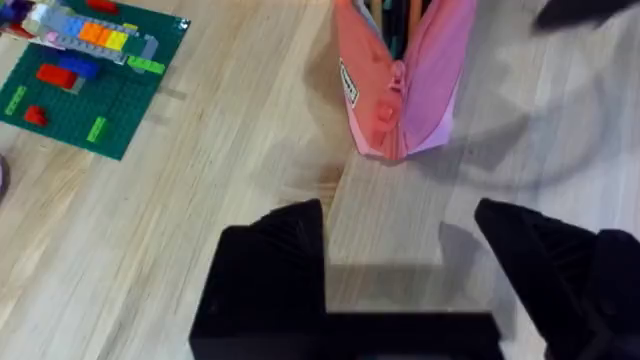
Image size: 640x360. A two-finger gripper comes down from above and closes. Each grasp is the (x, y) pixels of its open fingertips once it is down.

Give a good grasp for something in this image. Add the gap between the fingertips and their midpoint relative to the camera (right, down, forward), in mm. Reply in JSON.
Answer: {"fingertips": [[91, 156], [116, 110]], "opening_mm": 49, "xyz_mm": [-201, -48, 344]}

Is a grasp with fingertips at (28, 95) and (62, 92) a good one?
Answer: No

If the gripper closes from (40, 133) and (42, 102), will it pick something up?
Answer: Yes

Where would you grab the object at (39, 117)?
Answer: [[23, 120], [58, 118]]

